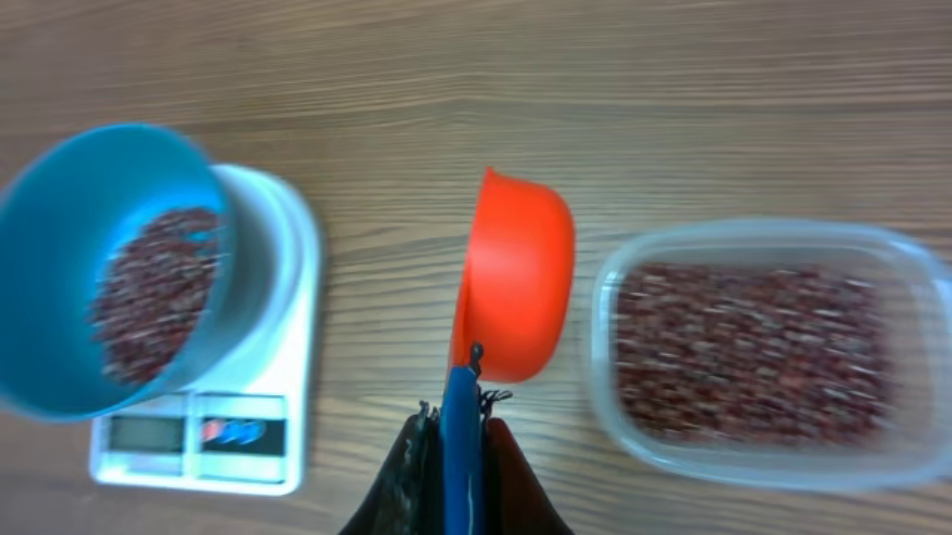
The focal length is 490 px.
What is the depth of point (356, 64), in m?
0.390
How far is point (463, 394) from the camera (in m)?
0.085
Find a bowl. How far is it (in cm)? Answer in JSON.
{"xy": [43, 223], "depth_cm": 30.0}
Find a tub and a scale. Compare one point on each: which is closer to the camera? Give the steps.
Tub: pixel (744, 235), depth ≈ 23.5 cm
Scale: pixel (275, 283), depth ≈ 31.0 cm
Depths: 23.5 < 31.0
Closer: tub
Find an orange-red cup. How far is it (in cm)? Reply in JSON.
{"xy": [518, 275], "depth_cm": 12.6}
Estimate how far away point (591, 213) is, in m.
0.324
